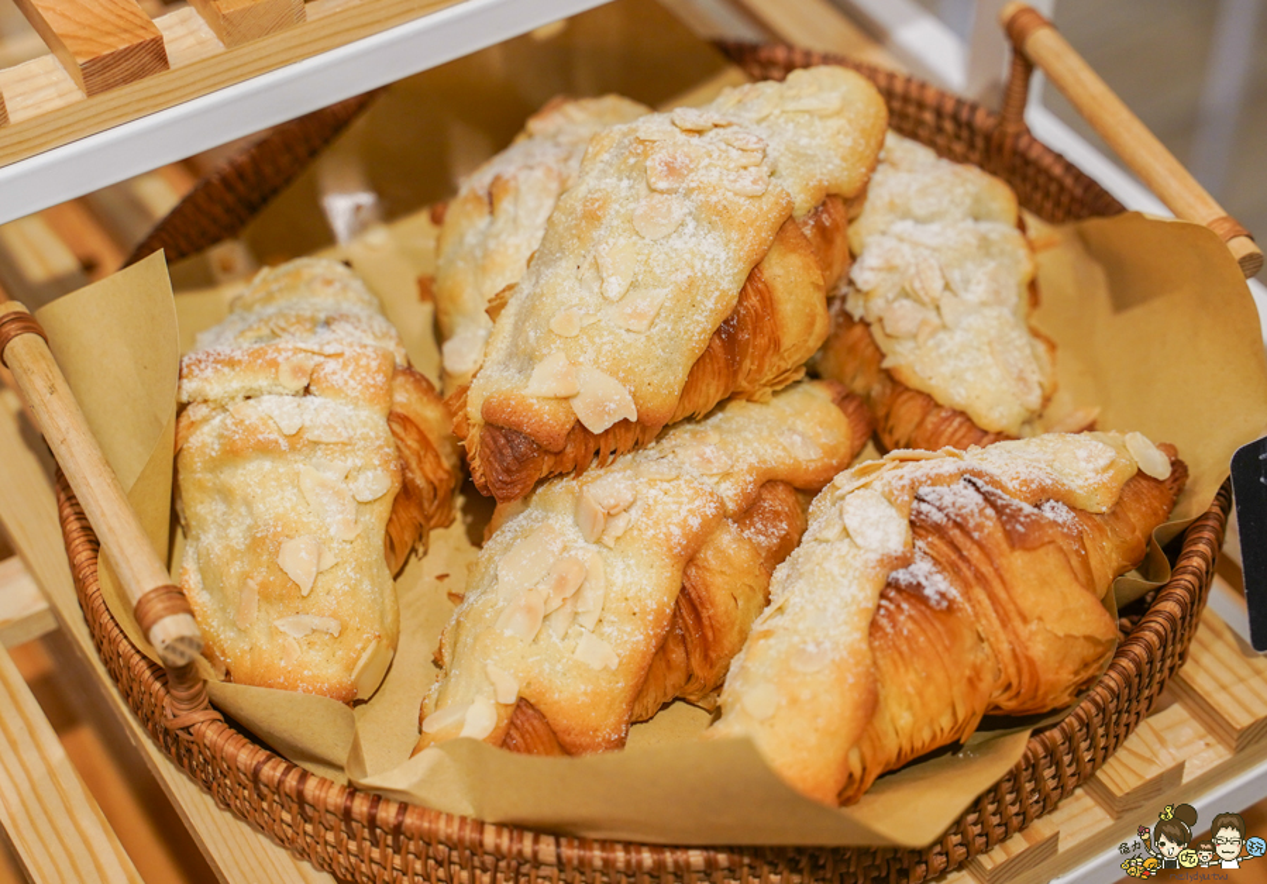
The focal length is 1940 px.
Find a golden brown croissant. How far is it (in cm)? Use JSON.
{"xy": [942, 602], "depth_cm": 53.3}
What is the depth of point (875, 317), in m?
0.660
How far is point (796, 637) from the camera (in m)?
0.529
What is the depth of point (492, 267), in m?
0.668
